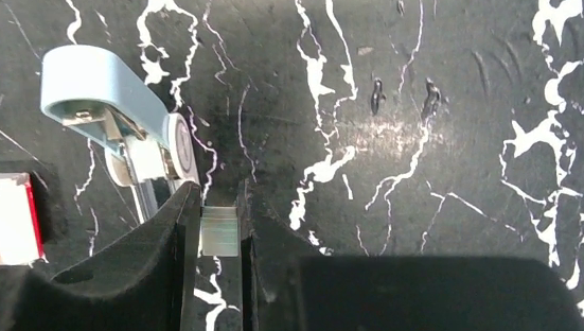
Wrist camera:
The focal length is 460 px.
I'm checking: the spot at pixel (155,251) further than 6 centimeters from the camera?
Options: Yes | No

Yes

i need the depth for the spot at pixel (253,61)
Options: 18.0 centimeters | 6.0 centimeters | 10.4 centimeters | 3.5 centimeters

18.0 centimeters

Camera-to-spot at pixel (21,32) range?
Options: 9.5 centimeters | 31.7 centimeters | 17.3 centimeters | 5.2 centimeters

17.3 centimeters

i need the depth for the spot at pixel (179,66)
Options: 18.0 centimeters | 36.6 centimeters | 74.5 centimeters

18.0 centimeters

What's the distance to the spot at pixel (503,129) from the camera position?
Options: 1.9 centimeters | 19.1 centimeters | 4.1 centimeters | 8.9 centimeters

19.1 centimeters

